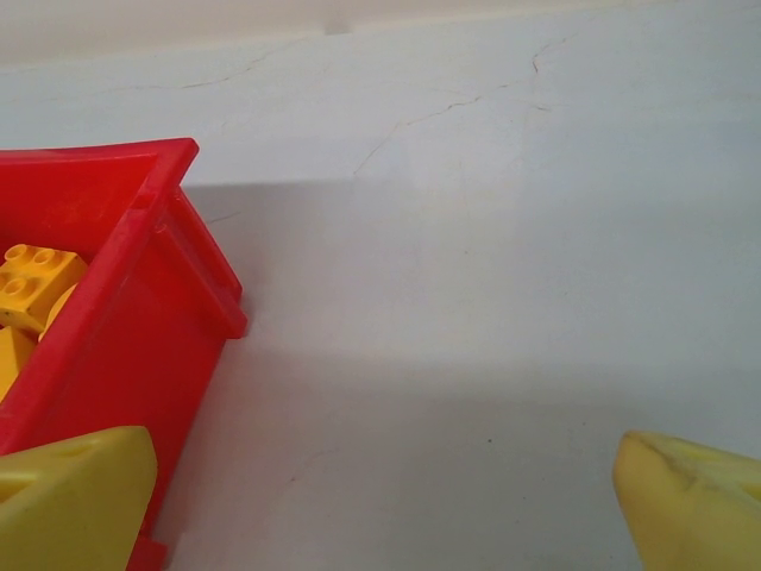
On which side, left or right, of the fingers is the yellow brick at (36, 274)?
left
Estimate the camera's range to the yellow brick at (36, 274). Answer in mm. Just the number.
192
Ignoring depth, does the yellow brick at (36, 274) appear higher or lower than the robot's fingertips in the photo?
higher
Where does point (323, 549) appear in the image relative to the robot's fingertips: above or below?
below
